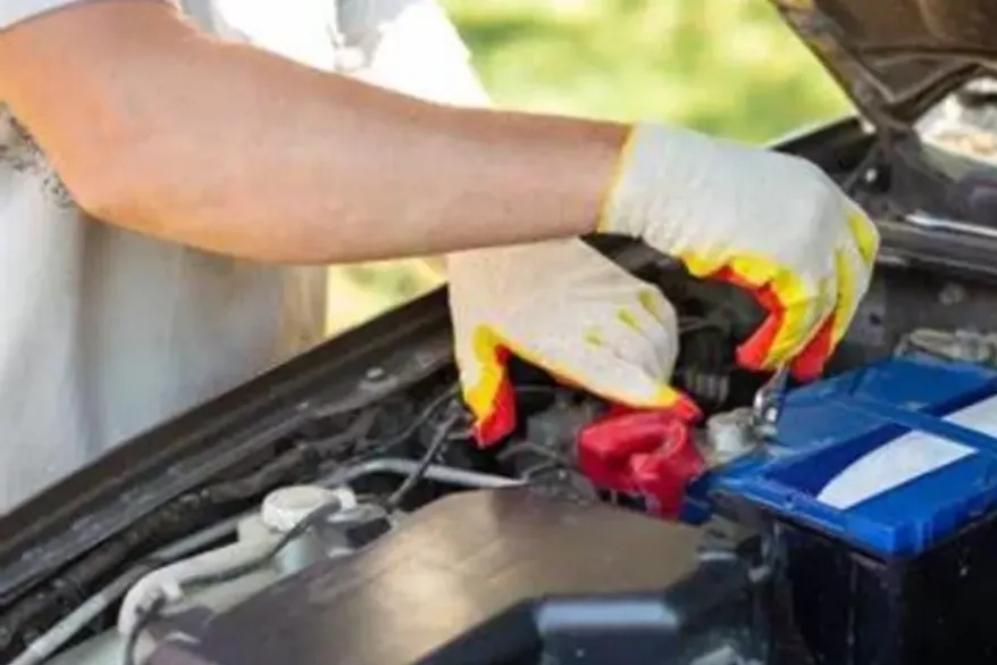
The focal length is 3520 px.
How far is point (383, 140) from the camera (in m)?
1.75
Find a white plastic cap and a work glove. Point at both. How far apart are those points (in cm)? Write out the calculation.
White plastic cap: at (299, 505), depth: about 180.1 cm
Work glove: at (751, 235), depth: about 181.6 cm
Gap in the image plane: about 27.0 cm
Depth gap = 181.6 - 180.1 = 1.5 cm
Straight-line distance = sqrt(gap in the image plane^2 + depth gap^2) = sqrt(27.0^2 + 1.5^2) = 27.0 cm
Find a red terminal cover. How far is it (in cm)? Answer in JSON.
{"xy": [643, 456], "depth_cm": 183.3}
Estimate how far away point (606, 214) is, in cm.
179.7
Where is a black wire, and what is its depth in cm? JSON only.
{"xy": [421, 464], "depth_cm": 190.4}
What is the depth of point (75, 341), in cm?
197.3
